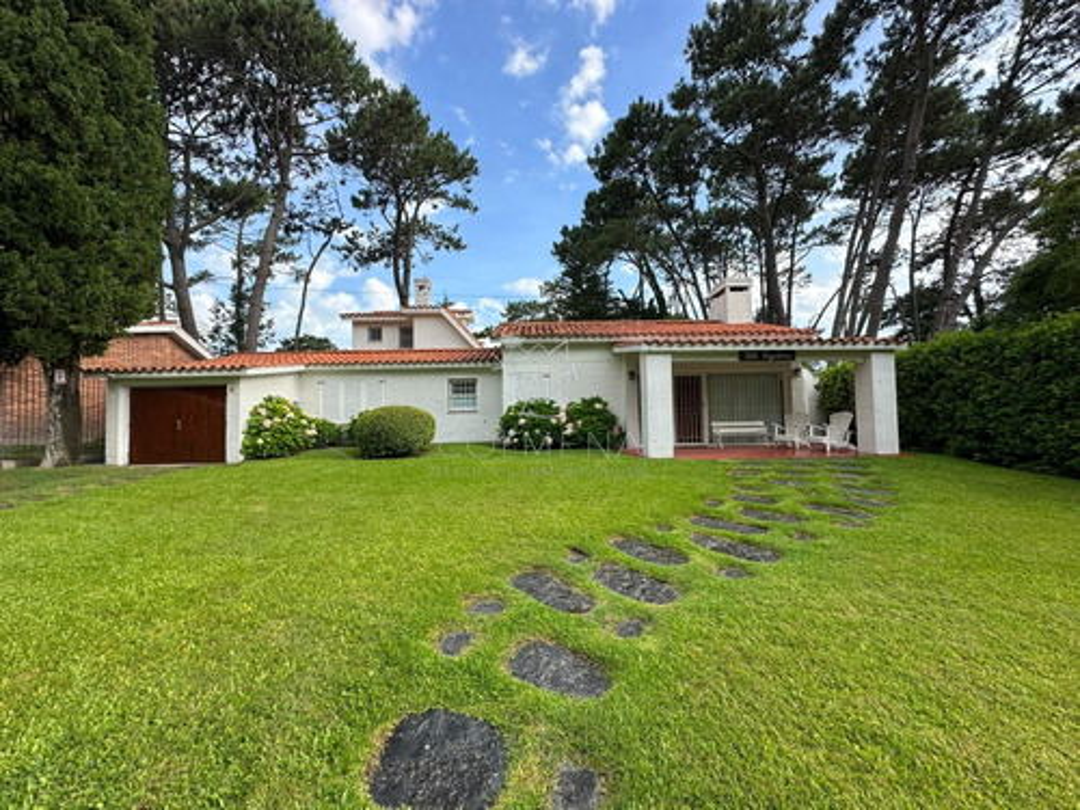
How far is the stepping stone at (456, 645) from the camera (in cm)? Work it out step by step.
Edges: (438, 643), (471, 643)
Physical span ≈ 22.3 cm
Span in pixels = 471 - 438 = 33 px
Focal length ≈ 430 px
Distance = focal length × physical span / span in pixels = 430 × 22.3 / 33 = 290.6 cm
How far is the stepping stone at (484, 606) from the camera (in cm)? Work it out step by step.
Edges: (467, 606), (505, 606)
Physical span ≈ 29.8 cm
Span in pixels = 505 - 467 = 38 px
Distance = focal length × physical span / span in pixels = 430 × 29.8 / 38 = 337.2 cm
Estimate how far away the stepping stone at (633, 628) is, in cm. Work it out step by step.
Edges: (614, 629), (646, 627)
Physical span ≈ 23.1 cm
Span in pixels = √((646 - 614)² + (629 - 627)²) = 32 px
Distance = focal length × physical span / span in pixels = 430 × 23.1 / 32 = 310.4 cm
